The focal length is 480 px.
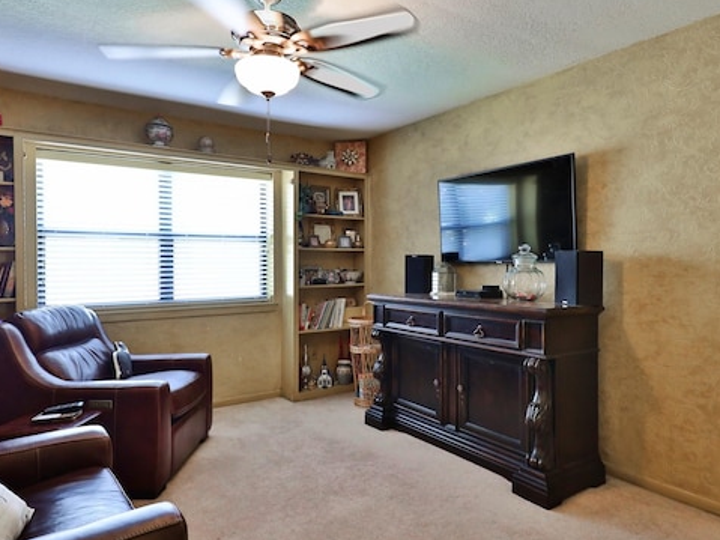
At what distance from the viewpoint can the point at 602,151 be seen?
112 inches

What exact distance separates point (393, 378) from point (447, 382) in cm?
57

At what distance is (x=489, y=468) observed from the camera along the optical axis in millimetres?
2847

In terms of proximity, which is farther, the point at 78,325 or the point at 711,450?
the point at 78,325

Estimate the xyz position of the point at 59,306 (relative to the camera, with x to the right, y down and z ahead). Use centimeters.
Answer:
(-196, 23, 307)

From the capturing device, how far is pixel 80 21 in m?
2.34

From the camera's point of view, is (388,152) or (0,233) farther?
(388,152)

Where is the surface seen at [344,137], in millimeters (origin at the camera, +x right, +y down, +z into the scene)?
(-152, -1304, 4689)

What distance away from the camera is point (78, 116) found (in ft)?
11.5

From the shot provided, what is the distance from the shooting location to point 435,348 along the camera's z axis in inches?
128

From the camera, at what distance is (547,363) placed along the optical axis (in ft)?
8.28

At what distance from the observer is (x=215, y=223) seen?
4.14 meters

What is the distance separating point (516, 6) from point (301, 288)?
290 cm

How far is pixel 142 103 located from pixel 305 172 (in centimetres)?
145

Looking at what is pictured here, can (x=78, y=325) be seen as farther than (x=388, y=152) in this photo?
No

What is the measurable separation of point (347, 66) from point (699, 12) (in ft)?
5.96

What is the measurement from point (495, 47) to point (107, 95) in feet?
8.84

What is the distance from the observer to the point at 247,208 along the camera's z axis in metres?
4.29

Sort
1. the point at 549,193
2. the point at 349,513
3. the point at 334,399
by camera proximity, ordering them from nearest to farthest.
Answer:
the point at 349,513, the point at 549,193, the point at 334,399

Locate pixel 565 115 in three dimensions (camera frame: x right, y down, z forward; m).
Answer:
(1.29, -0.97, 3.02)

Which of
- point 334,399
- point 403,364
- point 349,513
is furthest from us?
point 334,399

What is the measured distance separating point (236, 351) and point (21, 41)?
8.75 ft

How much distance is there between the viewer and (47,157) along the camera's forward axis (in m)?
3.35
